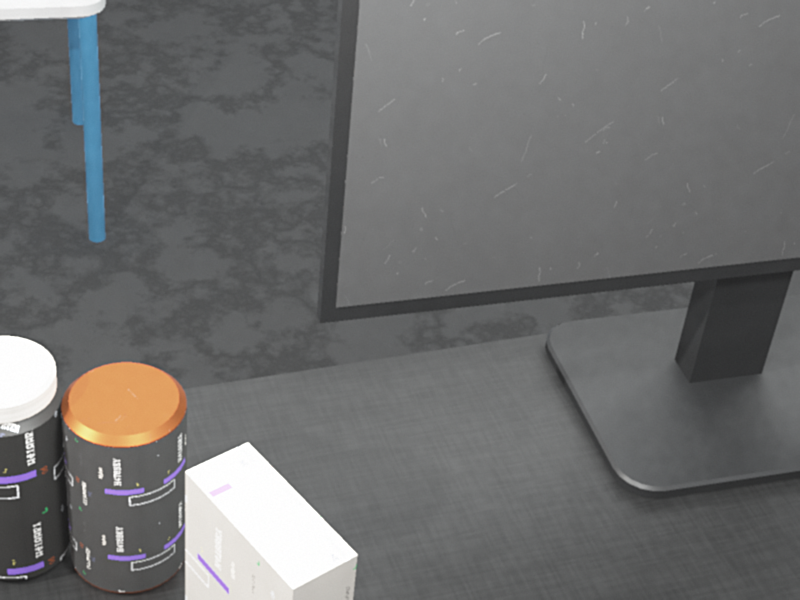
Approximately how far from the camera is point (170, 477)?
32.30 inches

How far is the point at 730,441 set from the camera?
0.993m

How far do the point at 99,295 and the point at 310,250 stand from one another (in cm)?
37.8

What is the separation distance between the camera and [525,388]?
3.386ft

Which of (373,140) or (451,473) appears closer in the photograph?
(373,140)

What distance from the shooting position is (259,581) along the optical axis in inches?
26.98

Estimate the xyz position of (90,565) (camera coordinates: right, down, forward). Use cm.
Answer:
(-17.3, 14.8, 85.1)

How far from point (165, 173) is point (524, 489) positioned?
6.390 ft

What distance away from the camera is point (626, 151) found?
880 millimetres

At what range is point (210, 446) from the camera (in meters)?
0.962

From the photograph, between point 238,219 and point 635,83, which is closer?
point 635,83

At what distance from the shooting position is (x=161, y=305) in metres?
2.501

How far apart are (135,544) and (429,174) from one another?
0.261 meters

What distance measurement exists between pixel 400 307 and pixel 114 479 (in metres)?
0.205

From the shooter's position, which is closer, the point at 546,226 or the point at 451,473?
the point at 546,226

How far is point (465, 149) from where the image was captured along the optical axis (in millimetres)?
848

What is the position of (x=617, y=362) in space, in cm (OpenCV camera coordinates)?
(14.9, 4.3, 104.7)
